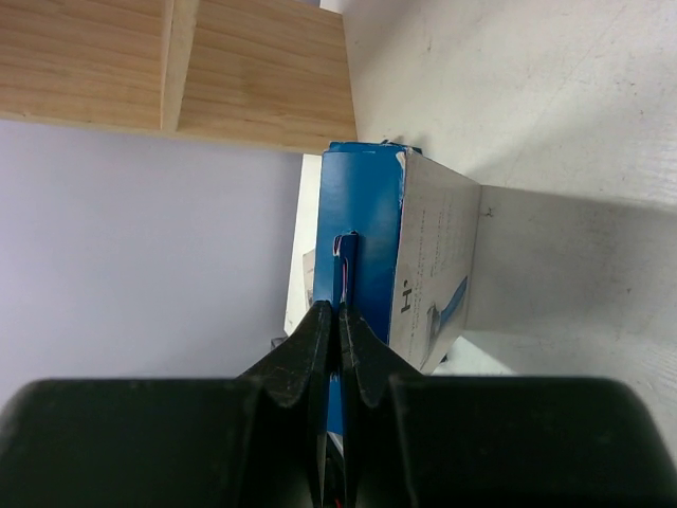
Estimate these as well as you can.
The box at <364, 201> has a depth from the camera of 15 cm.
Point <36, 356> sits 60 cm from the camera.
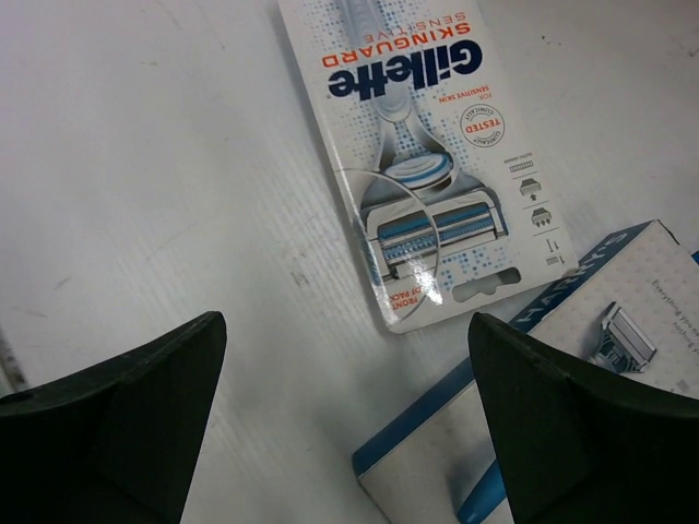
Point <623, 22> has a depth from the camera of 26 cm.
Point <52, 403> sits 7 cm from the camera.
